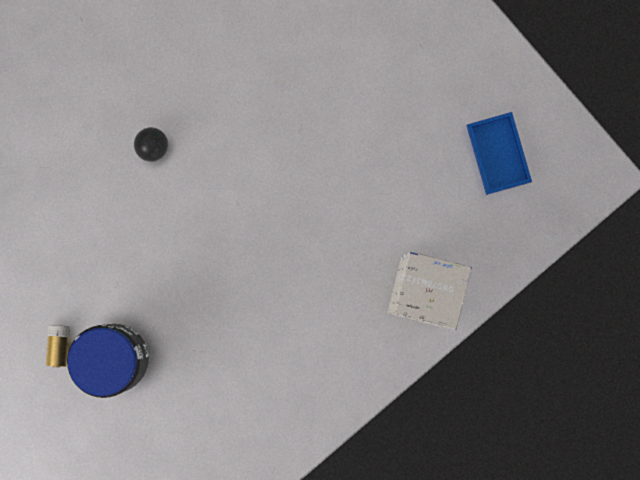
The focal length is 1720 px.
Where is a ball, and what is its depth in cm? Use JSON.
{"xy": [151, 144], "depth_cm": 210.0}
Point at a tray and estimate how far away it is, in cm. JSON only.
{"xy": [499, 153], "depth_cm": 214.1}
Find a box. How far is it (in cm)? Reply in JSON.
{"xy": [429, 290], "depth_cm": 193.3}
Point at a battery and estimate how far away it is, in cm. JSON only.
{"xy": [57, 346], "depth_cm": 210.7}
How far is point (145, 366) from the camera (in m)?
2.10
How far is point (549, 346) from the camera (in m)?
2.89
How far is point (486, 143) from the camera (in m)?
2.14
